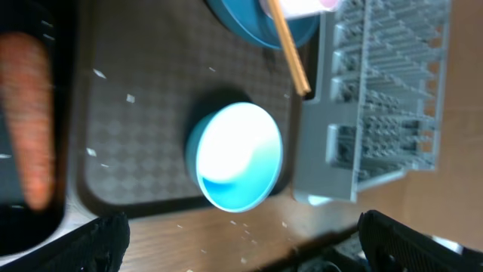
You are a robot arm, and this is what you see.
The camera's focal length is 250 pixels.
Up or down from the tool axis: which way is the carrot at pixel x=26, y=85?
up
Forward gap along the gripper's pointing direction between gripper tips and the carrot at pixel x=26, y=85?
9.2 centimetres
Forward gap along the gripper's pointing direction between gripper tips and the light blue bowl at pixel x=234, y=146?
20.8 centimetres
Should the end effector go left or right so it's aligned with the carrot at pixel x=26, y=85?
left
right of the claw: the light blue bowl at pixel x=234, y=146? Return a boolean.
false
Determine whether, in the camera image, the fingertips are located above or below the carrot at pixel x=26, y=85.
below
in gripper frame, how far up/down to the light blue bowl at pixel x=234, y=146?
7.9 centimetres down
